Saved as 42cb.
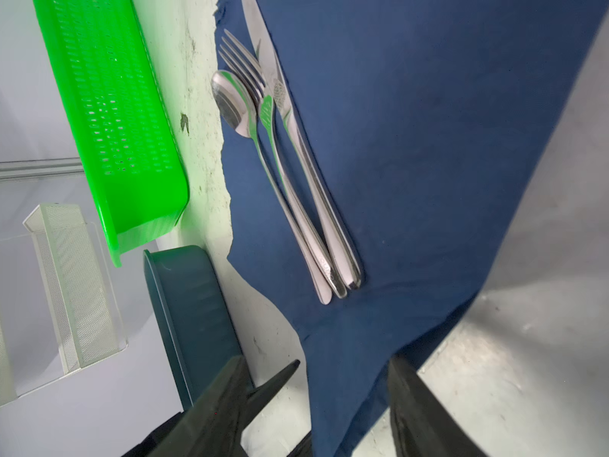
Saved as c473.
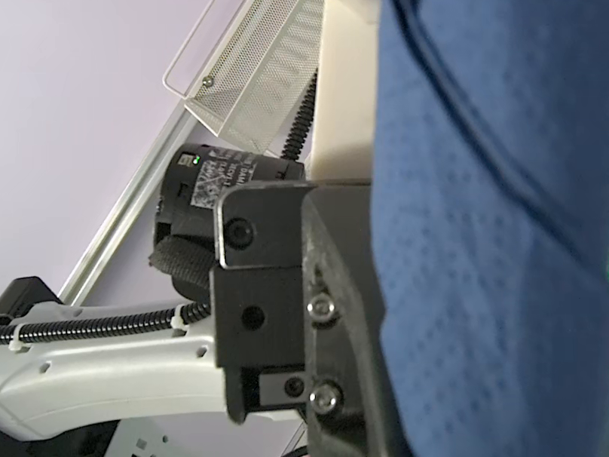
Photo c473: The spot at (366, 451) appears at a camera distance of 9.2 cm.
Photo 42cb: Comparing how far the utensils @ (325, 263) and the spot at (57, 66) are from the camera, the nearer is the utensils @ (325, 263).
